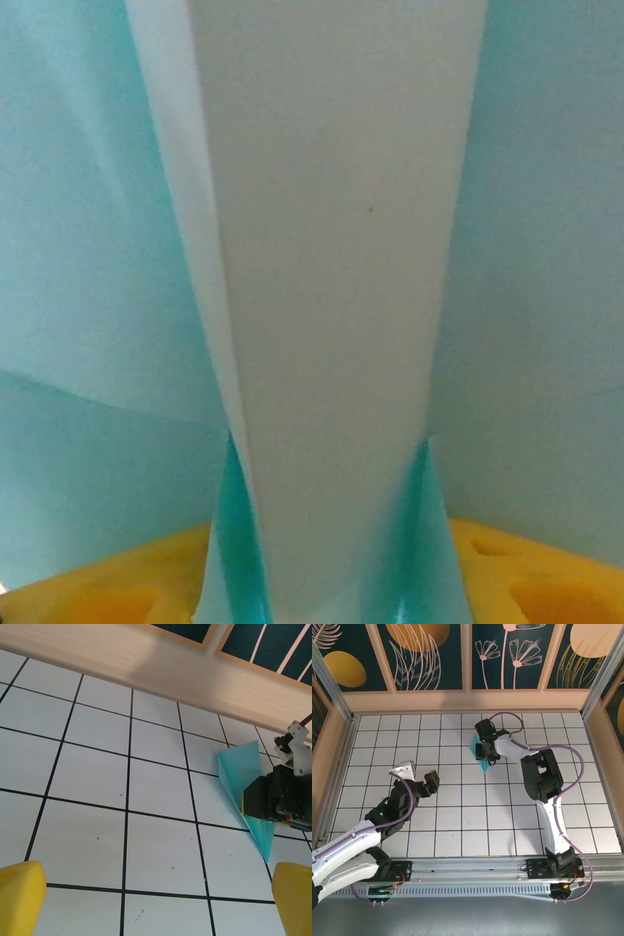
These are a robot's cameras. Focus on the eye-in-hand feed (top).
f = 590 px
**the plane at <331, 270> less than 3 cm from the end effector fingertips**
nope

